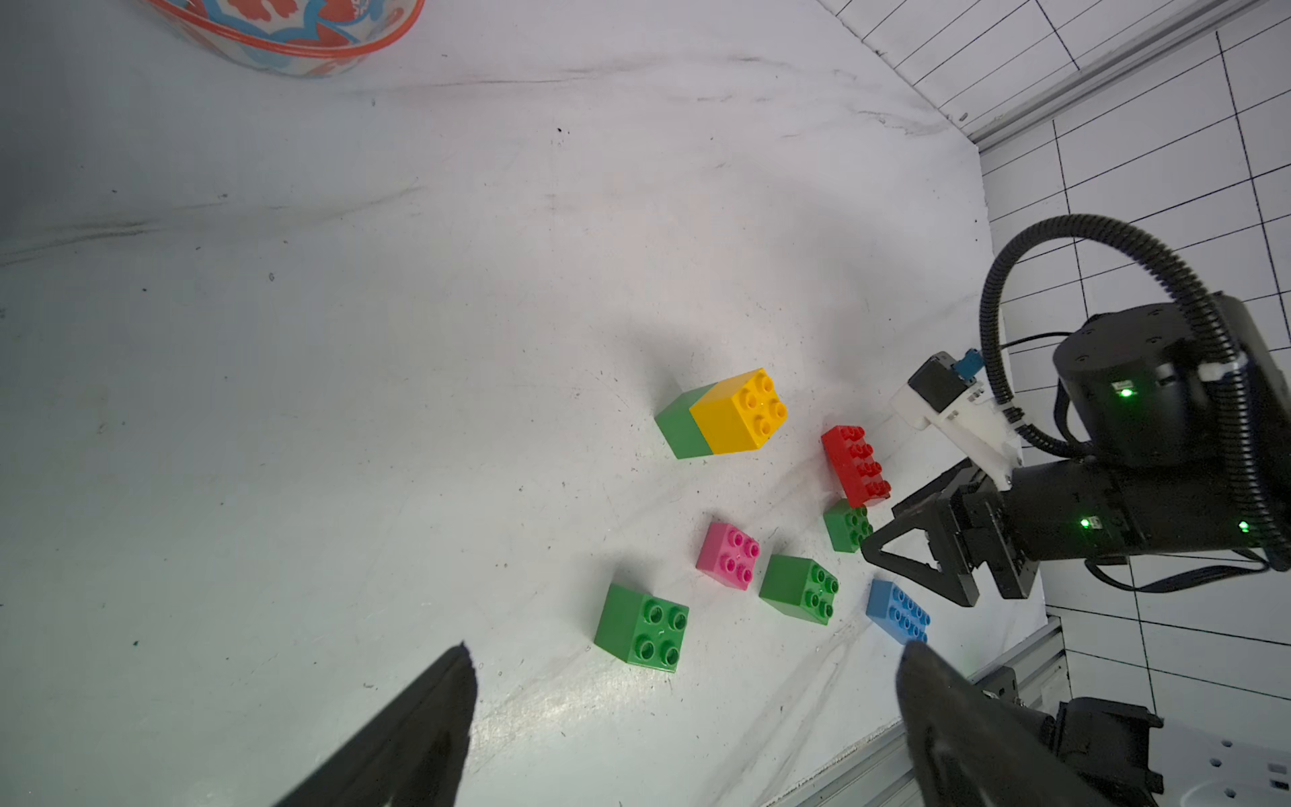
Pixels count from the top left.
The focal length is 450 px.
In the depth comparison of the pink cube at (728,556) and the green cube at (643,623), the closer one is the green cube.
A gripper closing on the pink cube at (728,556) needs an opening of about 3.8 centimetres.
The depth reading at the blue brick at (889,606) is 38.8 centimetres.
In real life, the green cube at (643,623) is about 4.7 centimetres long.
